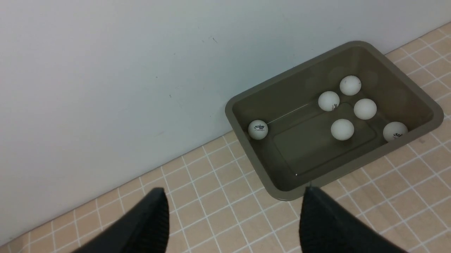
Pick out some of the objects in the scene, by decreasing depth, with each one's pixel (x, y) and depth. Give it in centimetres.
1. white ping pong ball: [350, 85], 62.8 cm
2. white ping pong ball: [328, 101], 62.1 cm
3. white ping pong ball: [258, 129], 61.6 cm
4. white ping pong ball: [365, 109], 59.5 cm
5. white ping pong ball: [341, 129], 58.2 cm
6. white ping pong ball: [393, 130], 55.8 cm

